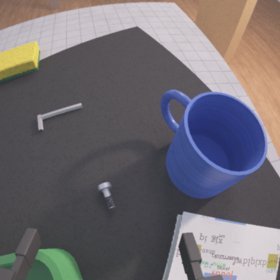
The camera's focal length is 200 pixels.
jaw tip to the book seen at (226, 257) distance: 13.1 centimetres.
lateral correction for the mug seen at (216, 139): Right.
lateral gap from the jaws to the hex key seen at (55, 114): Left: 8.5 centimetres.
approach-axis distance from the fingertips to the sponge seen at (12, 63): 22.9 centimetres.
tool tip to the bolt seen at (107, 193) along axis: 7.9 centimetres.
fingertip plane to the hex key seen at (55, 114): 16.6 centimetres.
